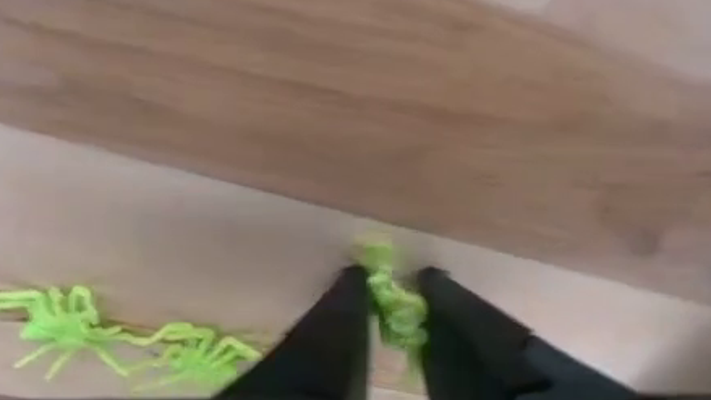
> Can you tell me which is farther away, the spot at [63, 201] or the spot at [509, 350]?
My answer is the spot at [63, 201].
> The spot at [441, 263] or the spot at [198, 86]: which one is farther away from the camera?
The spot at [441, 263] sits farther back.
> How far off is the spot at [243, 85] from whoever took this picture?
I'd estimate 8.1 centimetres.
> How far away does the spot at [676, 256] sit from the point where this was shot?
Roughly 10.5 centimetres.
> what's the real distance the spot at [509, 350] to the spot at [676, 256]
Roughly 5.7 centimetres.
> Under 7.2 centimetres from the camera, the spot at [246, 292]? Write 1 for yes and 0 for no.
0
